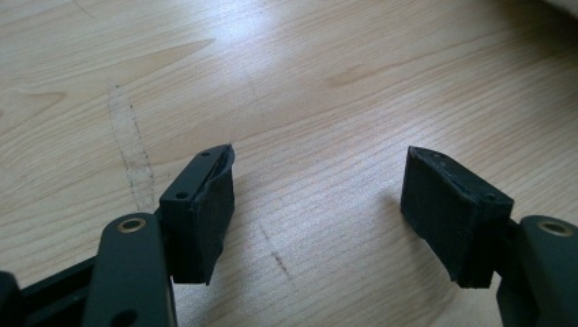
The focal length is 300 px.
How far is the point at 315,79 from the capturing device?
137mm

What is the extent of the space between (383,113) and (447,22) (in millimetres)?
76

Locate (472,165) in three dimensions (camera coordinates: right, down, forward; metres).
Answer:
(0.073, 0.001, 0.117)

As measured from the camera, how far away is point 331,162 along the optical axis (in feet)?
0.38

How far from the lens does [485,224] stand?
0.06 m

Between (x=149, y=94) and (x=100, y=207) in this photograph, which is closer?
(x=100, y=207)

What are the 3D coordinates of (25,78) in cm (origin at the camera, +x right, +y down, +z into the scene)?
(-12.1, -3.9, 13.5)

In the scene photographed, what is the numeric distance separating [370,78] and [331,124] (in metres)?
0.03

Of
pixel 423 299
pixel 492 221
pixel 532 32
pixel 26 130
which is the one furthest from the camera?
pixel 532 32

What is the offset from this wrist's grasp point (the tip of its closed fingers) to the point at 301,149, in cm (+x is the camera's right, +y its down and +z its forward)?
(-0.4, -1.3, 0.5)

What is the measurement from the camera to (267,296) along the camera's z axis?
0.306 feet

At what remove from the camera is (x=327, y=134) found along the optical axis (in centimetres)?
12.3

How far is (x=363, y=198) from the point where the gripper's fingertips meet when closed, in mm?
19

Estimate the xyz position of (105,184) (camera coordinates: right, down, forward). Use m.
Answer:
(-0.069, 0.008, 0.110)

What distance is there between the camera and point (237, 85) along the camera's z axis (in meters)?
0.13

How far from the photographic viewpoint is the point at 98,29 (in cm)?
15.1

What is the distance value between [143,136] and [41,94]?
0.181 ft

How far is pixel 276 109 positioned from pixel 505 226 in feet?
0.30

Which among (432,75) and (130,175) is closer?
(130,175)

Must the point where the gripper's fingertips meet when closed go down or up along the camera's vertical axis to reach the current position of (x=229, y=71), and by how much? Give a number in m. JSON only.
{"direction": "up", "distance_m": 0.051}

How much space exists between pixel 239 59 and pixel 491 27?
0.439 feet

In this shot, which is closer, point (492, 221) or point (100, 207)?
point (492, 221)

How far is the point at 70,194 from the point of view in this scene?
108mm

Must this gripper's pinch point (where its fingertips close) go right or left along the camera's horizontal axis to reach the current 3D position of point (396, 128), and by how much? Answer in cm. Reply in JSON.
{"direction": "right", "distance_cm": 3.5}

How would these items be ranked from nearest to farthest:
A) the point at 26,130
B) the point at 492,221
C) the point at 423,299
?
1. the point at 492,221
2. the point at 423,299
3. the point at 26,130

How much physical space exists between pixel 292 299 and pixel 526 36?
0.17 meters

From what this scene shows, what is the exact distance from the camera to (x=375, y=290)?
0.311 ft
